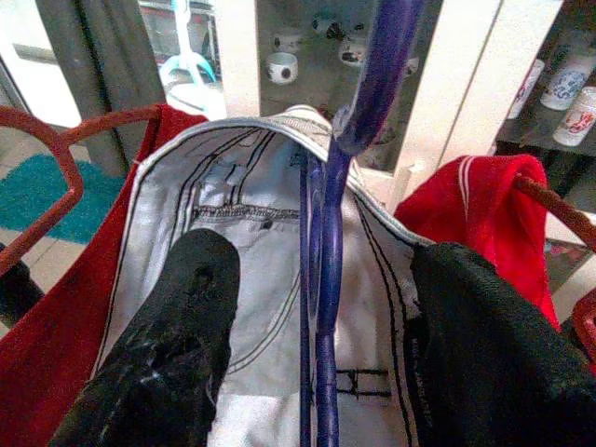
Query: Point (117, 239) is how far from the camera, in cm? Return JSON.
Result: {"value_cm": 20.0}
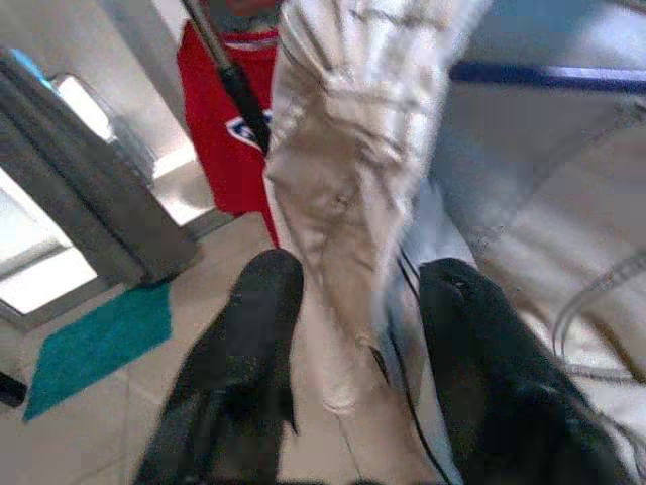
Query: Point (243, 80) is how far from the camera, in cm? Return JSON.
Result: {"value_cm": 50.8}
